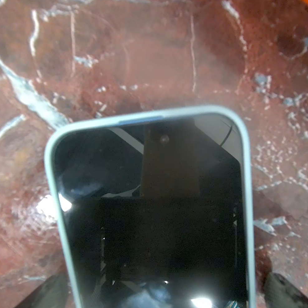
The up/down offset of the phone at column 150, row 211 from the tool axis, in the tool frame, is 3cm up.
